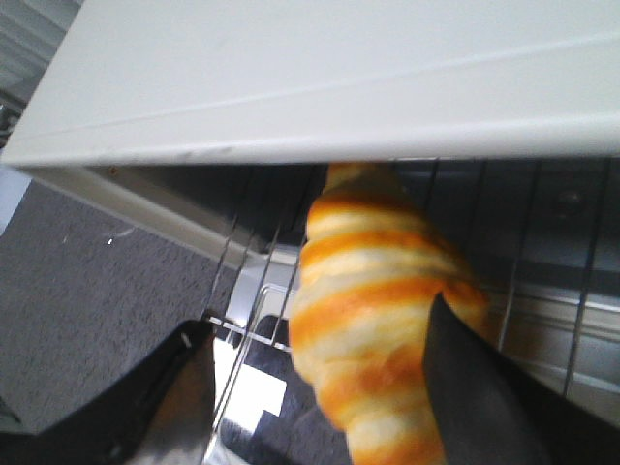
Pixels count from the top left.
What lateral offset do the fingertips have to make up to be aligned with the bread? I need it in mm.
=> 20 to the right
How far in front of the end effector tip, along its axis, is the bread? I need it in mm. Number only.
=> 52
